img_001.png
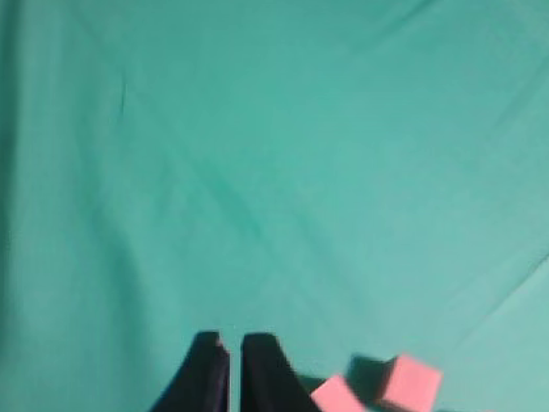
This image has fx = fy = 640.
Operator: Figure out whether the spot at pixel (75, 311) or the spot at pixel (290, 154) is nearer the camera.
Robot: The spot at pixel (75, 311) is nearer.
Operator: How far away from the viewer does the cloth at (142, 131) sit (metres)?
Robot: Somewhere near 0.540m.
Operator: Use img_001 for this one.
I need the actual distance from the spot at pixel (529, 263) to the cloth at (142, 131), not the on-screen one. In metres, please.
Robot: My estimate is 0.332m.
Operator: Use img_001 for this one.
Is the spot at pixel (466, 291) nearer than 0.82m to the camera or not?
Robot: Yep
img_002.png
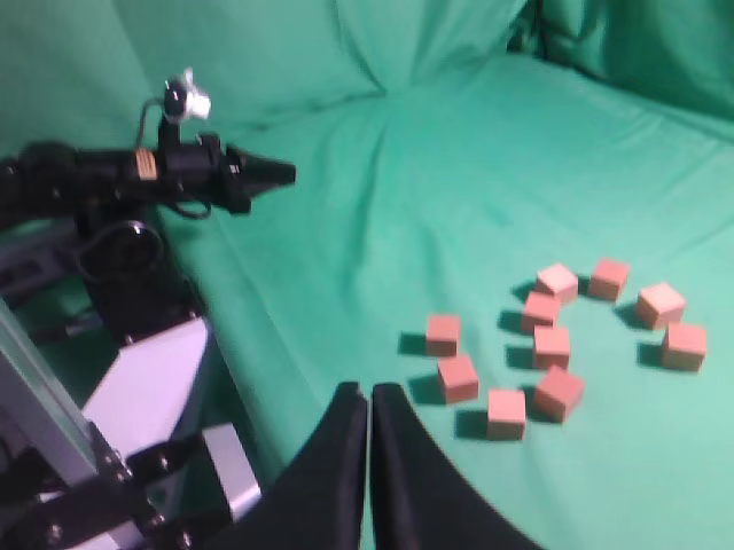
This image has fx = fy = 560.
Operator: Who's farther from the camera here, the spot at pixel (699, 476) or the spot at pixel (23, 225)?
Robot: The more distant is the spot at pixel (23, 225).
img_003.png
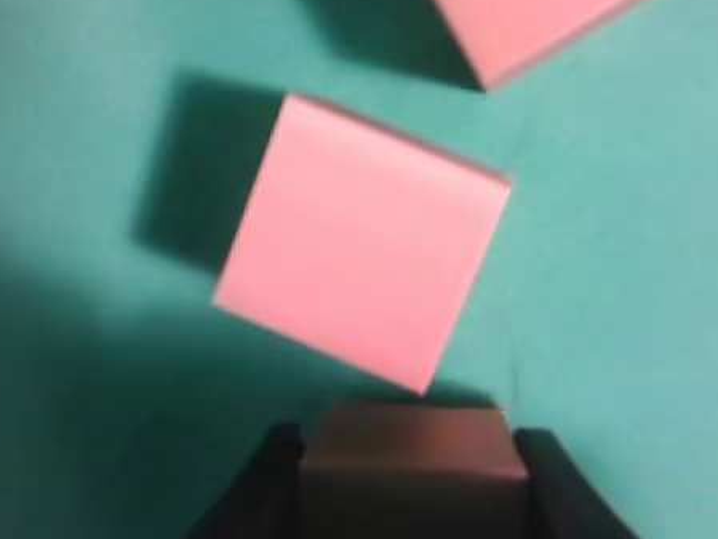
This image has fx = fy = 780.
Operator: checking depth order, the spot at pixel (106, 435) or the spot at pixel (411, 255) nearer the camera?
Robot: The spot at pixel (411, 255) is closest.
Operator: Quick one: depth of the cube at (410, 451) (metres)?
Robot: 0.106m, roughly.
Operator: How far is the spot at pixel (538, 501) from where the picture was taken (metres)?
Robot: 0.093m or so.
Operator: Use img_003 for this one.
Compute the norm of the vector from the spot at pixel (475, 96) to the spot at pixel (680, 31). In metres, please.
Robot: It's about 0.033m.
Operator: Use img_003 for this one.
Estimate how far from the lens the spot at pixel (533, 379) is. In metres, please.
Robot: Somewhere near 0.129m.
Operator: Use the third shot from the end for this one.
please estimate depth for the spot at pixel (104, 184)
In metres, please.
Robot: Depth: 0.517m.
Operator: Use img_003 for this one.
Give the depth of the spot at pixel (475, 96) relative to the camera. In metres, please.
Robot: Approximately 0.124m.
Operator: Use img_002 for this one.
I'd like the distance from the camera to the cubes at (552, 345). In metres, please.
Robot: About 0.505m from the camera.
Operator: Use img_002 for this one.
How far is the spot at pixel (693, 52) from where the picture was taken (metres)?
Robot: It's about 0.822m away.
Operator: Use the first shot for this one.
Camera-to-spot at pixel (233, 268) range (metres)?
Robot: That's 0.498m.
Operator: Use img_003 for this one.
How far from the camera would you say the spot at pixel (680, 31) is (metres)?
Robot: Looks like 0.118m.
